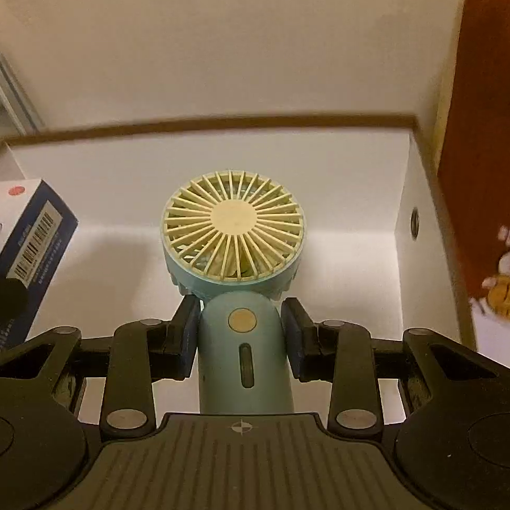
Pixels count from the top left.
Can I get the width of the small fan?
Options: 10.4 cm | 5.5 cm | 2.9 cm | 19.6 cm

5.5 cm

